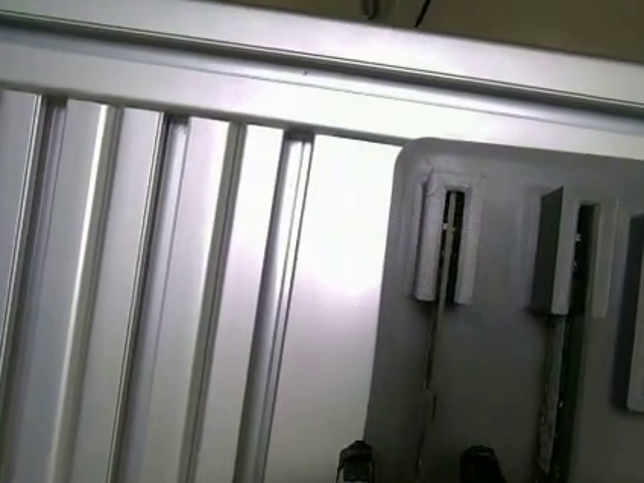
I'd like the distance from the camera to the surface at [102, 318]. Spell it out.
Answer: Twenty centimetres
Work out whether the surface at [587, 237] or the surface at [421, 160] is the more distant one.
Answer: The surface at [421, 160]
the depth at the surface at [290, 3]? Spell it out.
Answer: One hundred six centimetres
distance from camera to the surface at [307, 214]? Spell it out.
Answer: Nineteen centimetres
